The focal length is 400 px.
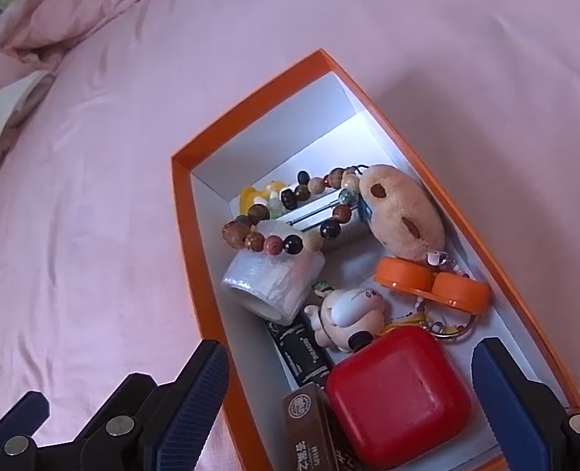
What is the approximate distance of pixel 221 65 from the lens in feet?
1.33

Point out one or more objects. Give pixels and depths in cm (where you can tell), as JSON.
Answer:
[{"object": "bead bracelet", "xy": [287, 215]}, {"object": "orange twin-lid case", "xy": [431, 286], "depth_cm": 17.6}, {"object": "brown carton", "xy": [325, 453], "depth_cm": 13.8}, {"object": "orange box", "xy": [197, 280], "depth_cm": 20.4}, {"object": "small figurine", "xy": [348, 312], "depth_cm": 18.4}, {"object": "red square case", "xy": [396, 398], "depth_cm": 14.0}]

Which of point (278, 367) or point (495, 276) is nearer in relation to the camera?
point (495, 276)

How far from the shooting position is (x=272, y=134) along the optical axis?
27.1cm

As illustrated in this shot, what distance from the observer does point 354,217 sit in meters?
0.20

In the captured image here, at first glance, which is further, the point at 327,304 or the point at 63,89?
the point at 63,89

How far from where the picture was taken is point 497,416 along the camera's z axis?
8.2cm

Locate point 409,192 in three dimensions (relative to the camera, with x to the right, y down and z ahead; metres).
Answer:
(0.053, -0.020, 0.173)

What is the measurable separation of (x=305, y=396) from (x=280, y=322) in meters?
0.05

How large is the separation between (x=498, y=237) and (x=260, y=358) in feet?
0.47

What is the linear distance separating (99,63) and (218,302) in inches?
26.52

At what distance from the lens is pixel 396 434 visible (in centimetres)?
13.4

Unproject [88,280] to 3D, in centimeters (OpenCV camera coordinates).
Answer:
(-19.8, 4.3, 35.1)

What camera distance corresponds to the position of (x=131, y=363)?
0.912 ft

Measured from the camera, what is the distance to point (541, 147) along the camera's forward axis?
0.20 metres

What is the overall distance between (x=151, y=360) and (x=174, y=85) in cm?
32.0

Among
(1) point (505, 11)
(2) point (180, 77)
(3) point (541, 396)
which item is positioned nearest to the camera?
(3) point (541, 396)

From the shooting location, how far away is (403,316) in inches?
7.83
